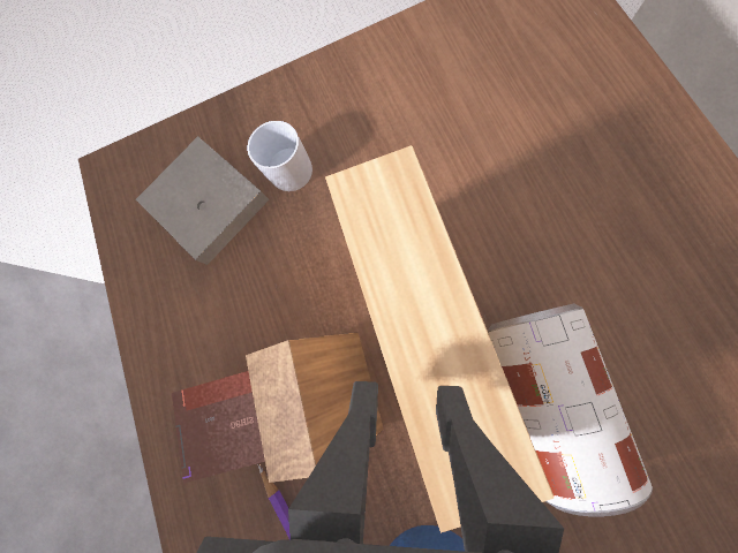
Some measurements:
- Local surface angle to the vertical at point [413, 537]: 4 deg
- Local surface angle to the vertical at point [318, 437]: 22 deg
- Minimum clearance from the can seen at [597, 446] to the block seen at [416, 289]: 1.5 cm
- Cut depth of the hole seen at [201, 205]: 0.3 cm
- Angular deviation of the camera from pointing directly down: 14 deg
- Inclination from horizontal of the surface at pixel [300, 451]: 22 deg
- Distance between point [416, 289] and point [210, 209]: 24.0 cm
